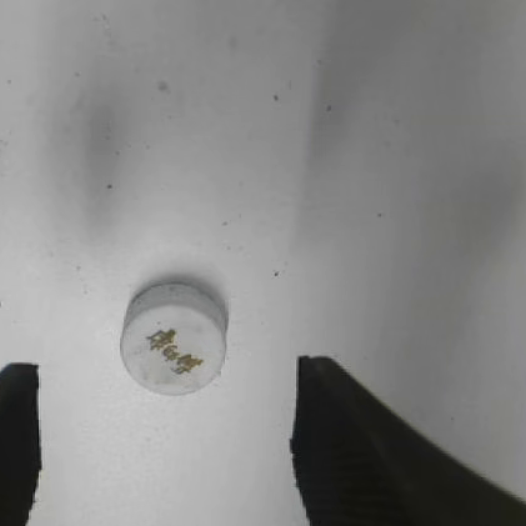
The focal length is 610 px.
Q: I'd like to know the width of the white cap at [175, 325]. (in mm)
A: Roughly 28 mm.
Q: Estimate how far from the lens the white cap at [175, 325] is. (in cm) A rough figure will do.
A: Depth: 17 cm.
